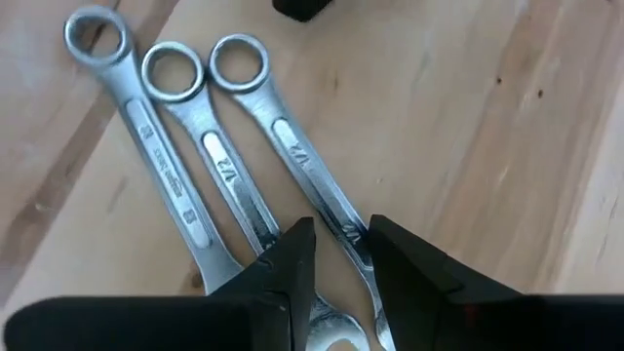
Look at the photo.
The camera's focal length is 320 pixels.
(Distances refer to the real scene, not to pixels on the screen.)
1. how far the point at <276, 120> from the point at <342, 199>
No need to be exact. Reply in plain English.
Best guess: 33 millimetres.
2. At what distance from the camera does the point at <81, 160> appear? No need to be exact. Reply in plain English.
The point at <81, 160> sits about 94 millimetres away.
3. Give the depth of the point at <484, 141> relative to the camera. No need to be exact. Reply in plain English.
Roughly 108 millimetres from the viewpoint.
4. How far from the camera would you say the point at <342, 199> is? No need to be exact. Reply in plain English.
Roughly 101 millimetres.
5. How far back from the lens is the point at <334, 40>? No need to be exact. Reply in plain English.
Close to 107 millimetres.
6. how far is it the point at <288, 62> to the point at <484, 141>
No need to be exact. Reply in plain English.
About 72 millimetres.
